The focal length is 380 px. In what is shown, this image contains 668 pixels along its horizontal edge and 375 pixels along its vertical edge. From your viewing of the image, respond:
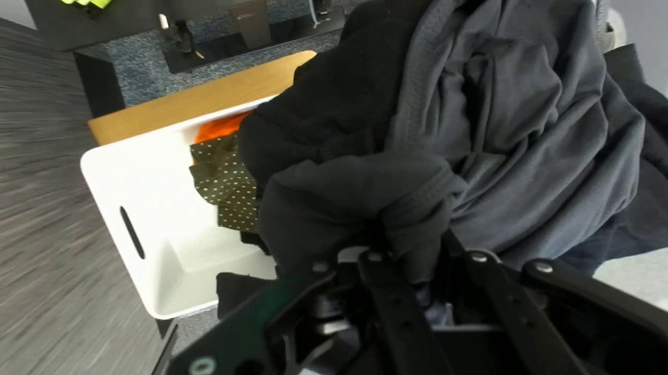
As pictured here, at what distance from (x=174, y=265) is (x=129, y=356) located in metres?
0.425

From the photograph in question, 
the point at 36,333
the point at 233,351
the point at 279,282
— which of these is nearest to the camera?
the point at 233,351

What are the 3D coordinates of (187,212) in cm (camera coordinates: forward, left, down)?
(74.9, 29.0, 4.4)

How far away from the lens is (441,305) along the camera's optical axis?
13.6cm

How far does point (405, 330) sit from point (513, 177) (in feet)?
0.345

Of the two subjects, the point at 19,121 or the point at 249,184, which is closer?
the point at 249,184

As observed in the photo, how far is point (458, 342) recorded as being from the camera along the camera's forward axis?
91mm

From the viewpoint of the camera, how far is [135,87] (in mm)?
1333

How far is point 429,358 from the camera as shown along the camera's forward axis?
0.245 ft

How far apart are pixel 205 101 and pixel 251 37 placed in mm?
566

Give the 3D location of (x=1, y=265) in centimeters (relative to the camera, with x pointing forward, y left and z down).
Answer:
(65.5, 57.1, 13.1)

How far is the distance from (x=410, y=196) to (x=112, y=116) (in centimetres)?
74.0

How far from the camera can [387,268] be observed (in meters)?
0.120

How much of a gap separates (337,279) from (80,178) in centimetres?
104.2

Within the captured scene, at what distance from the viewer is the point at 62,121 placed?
3.059 ft

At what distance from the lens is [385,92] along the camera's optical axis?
158mm

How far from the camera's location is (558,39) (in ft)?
0.571

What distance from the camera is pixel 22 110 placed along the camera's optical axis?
31.33 inches

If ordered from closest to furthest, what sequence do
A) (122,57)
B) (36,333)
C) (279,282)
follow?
(279,282), (36,333), (122,57)

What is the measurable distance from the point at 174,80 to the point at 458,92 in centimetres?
137.9

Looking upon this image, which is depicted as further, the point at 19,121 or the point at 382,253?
the point at 19,121

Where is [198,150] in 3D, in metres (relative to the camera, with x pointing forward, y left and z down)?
(0.693, 0.248, -0.070)
